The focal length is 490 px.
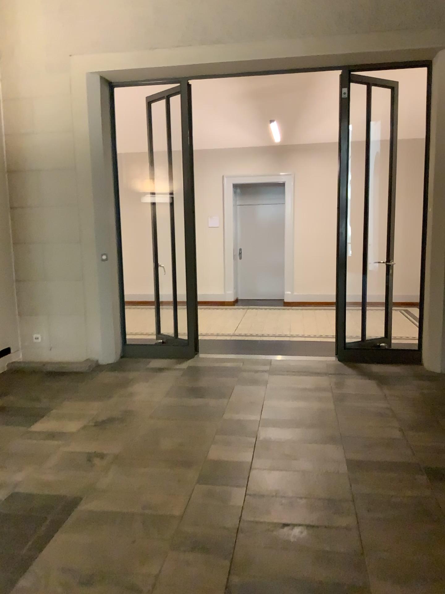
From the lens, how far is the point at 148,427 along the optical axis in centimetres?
376

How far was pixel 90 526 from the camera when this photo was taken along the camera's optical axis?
255 cm

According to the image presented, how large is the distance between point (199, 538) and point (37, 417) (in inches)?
82.9

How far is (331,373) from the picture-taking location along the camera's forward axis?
4938mm

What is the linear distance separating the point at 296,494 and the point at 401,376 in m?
2.42

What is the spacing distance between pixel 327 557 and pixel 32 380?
3555 mm

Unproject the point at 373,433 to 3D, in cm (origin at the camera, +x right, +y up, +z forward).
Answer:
(109, -103, 353)

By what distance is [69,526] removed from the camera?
256cm

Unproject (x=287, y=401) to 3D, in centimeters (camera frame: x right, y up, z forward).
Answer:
(56, -95, 421)

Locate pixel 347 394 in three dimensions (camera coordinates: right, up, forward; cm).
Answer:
(111, -91, 434)

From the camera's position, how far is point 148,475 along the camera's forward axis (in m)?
3.04

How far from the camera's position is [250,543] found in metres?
2.38

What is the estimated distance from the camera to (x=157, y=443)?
3.48 m

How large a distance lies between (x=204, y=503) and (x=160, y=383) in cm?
214

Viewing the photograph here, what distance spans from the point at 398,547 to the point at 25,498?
6.62ft

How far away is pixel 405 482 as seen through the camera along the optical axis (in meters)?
2.87

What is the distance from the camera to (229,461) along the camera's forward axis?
10.5 feet
